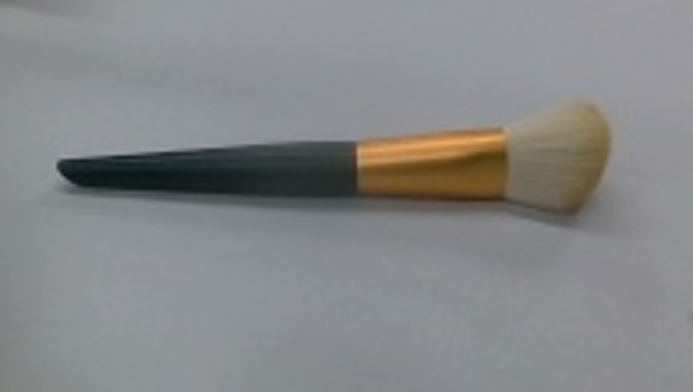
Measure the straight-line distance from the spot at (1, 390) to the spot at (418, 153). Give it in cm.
I get 13.7 cm.
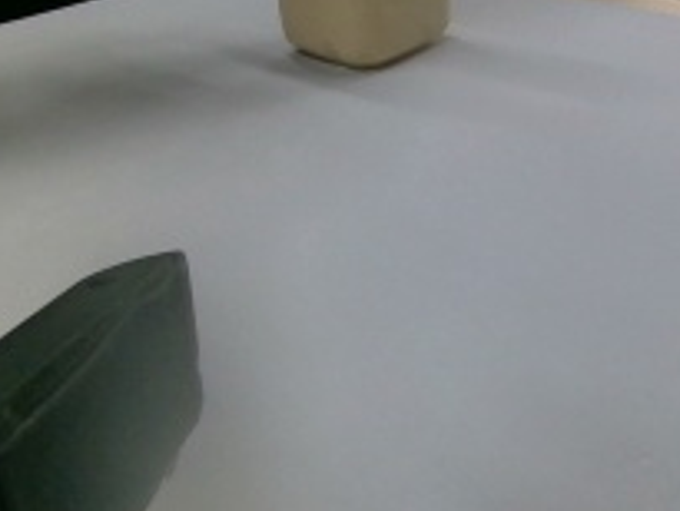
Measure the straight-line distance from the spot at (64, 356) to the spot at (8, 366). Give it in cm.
I get 0.4 cm.
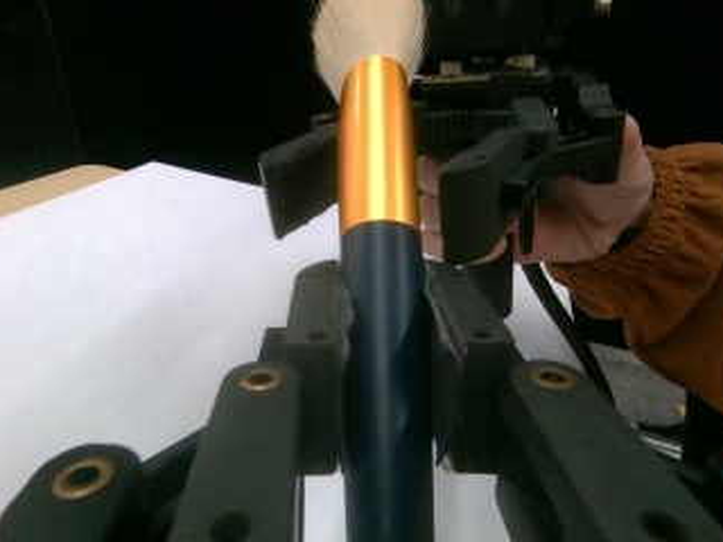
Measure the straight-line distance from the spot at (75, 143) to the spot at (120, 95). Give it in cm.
I get 24.7 cm.
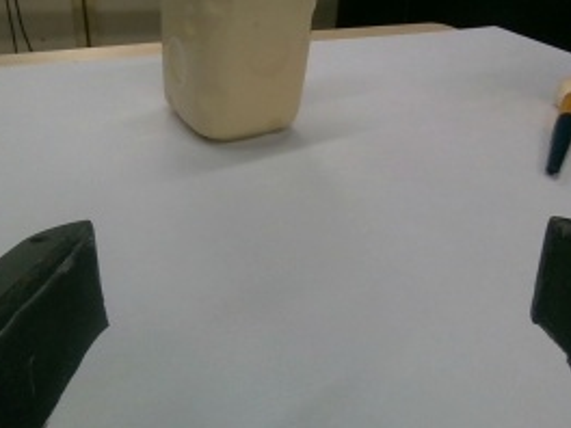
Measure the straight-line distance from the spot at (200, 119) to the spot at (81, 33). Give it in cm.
I get 130.9 cm.
